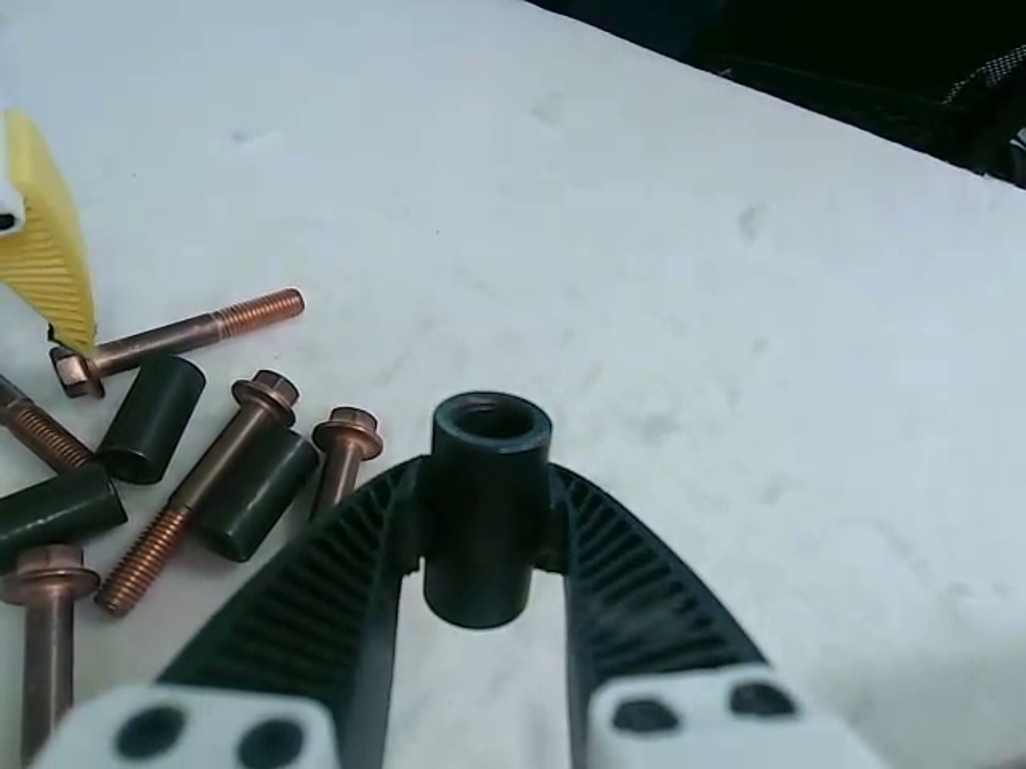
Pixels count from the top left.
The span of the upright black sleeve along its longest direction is 4.3 centimetres.
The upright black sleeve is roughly 2.3 centimetres across.
